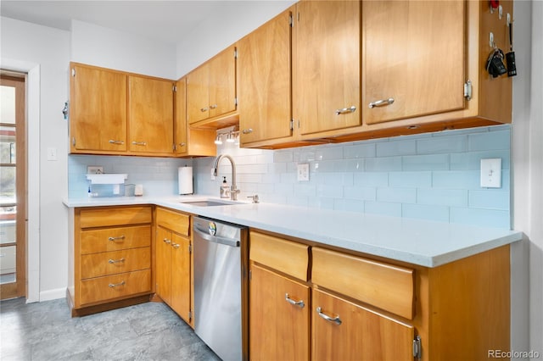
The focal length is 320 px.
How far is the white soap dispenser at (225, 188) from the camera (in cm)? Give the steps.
Edge pixels: (225, 176), (225, 198)
Real size ~ 18.9 cm
Size in the image = 198 - 176 = 22 px
Distance from the camera = focal length * real size / size in the image = 320 * 18.9 / 22 = 274.9 cm
